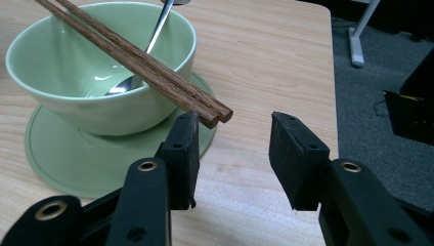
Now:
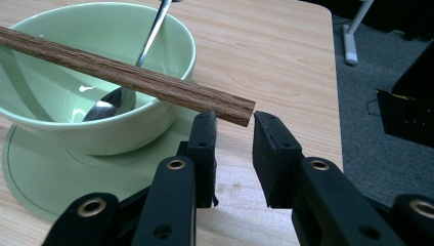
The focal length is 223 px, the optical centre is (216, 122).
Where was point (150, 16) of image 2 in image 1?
[156, 13]
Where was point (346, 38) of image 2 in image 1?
[352, 40]
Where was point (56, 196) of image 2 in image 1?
[72, 172]
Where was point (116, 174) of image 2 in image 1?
[125, 155]
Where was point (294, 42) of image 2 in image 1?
[293, 39]
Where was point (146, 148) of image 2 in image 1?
[153, 132]
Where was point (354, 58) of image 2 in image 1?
[361, 61]
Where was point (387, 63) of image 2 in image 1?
[394, 64]
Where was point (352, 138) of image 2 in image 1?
[360, 140]
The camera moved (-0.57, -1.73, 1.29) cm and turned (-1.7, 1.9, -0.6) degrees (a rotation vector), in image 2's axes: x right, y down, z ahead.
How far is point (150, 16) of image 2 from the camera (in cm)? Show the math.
Same point in image 1: (156, 13)
Lens distortion: small
Corrected for the turn = (156, 13) rotated by (1.7, -1.9, 0.6) degrees = (148, 3)
Parallax in y = 3 − 16 = -13 px
Pixels from centre = 3 − 122 = -119 px
Depth = (focal length × move down − pixels from centre × move ahead) / parallax = (223 × (-1.73) − (-119) × 1.29) / (-13) = (-385.79 − (-153.51)) / (-13) = -232.28 / (-13) = 17.9 cm
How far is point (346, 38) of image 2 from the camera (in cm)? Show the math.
Same point in image 1: (352, 40)
Lens distortion: small
Corrected for the turn = (352, 40) rotated by (1.7, -1.9, 0.6) degrees = (344, 35)
Parallax in y = 35 − 38 = -3 px, too small to triangulate
Depth by eye ≈ 150.7 cm
